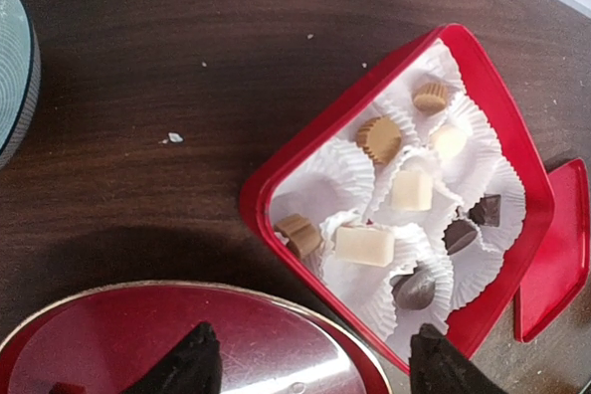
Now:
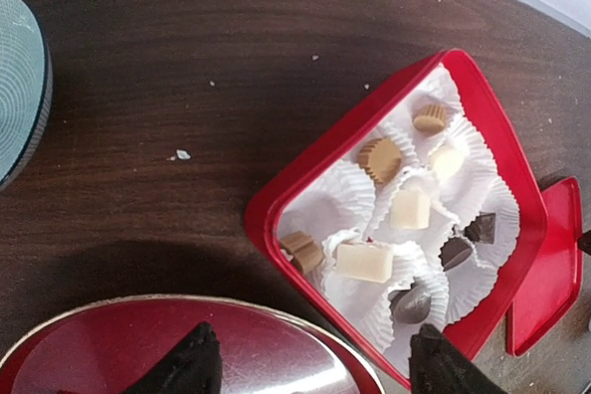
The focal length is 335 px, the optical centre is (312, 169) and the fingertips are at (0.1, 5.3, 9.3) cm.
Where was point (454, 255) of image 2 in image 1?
[458, 238]
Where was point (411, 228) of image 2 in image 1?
[413, 210]
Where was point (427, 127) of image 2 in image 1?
[427, 106]
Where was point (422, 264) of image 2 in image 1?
[425, 247]
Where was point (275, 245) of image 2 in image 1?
[267, 226]
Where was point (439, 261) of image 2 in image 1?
[442, 244]
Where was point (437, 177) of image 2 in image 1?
[439, 157]
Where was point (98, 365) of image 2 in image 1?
[95, 355]
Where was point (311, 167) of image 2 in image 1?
[305, 145]
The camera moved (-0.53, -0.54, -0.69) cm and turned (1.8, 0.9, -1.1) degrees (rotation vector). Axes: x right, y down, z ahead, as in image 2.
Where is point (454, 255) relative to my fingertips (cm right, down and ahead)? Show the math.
Same point in image 1: (458, 238)
Lens distortion: too large to triangulate
Depth ≈ 22.8 cm
Right of the camera ≈ 10.5 cm
Down from the camera ≈ 6.4 cm
Offset = (right, down, depth) - fingertips = (10.5, 6.4, 22.8) - (0.1, 5.3, 9.3) = (10.4, 1.1, 13.5) cm
Between the fingers? no
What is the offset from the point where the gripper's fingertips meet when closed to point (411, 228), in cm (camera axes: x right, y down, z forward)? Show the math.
Same point in image 1: (413, 210)
Lens distortion: small
Corrected for the turn = (413, 210) rotated by (-1.8, -0.9, 1.1) degrees = (407, 222)
Disparity in y = 222 - 228 = -6 px, too small to triangulate
Depth ≈ 22.0 cm
Right of the camera ≈ 6.8 cm
Down from the camera ≈ 4.0 cm
Offset = (right, down, depth) - fingertips = (6.8, 4.0, 22.0) - (0.1, 5.3, 9.3) = (6.7, -1.3, 12.7) cm
Between the fingers? no
